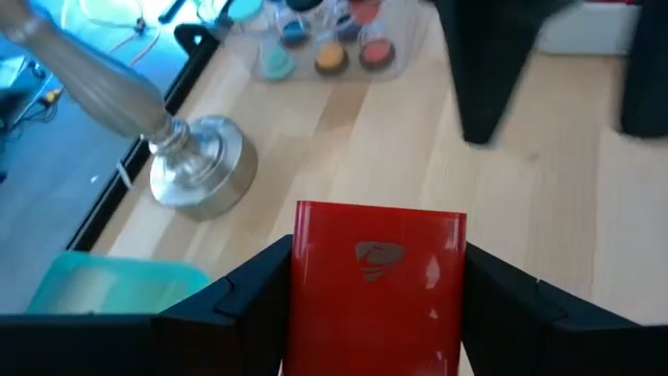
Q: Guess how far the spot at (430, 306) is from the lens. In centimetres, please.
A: 8.2 centimetres
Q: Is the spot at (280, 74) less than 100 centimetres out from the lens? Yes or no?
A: yes
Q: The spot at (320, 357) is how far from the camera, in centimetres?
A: 8.3 centimetres
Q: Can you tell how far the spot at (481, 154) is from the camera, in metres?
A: 0.328 metres
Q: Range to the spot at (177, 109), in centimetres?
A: 50.9 centimetres
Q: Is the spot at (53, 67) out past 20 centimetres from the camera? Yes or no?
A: yes
